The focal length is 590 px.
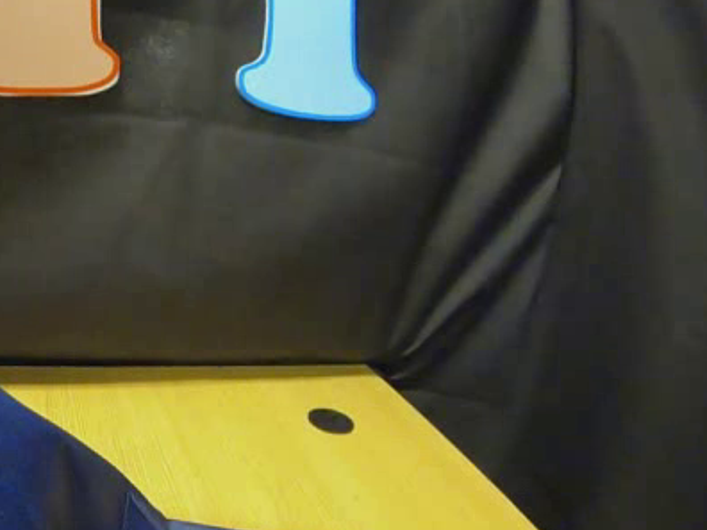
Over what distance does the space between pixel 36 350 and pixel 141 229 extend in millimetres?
172

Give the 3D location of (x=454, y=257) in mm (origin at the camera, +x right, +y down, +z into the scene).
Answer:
(136, -14, 758)

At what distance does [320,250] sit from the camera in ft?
2.06

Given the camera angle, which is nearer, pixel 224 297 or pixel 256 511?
pixel 256 511

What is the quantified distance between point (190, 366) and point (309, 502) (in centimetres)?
26.0

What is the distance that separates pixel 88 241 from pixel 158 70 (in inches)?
7.43

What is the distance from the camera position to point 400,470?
55.0 centimetres

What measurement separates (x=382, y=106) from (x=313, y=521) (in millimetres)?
464

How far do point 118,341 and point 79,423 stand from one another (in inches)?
4.38

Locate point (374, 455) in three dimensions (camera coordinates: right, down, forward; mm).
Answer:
(32, 210, 562)

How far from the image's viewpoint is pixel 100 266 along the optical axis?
492mm

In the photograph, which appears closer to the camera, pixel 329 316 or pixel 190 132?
pixel 190 132

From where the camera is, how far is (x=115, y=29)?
0.42m

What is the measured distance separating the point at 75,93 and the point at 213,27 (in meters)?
0.15

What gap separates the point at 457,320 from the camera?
2.657 feet

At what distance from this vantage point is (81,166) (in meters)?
0.45

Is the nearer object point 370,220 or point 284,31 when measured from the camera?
point 284,31

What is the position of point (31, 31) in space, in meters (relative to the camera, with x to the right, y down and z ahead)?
(-0.226, -0.225, 0.378)

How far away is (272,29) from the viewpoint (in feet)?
1.68

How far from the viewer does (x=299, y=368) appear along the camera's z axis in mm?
723

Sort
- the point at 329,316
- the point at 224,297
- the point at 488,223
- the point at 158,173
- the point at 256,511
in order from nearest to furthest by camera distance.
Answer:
the point at 256,511 < the point at 158,173 < the point at 224,297 < the point at 329,316 < the point at 488,223

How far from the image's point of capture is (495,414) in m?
0.96

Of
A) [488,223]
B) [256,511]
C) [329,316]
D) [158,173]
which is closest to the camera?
[256,511]
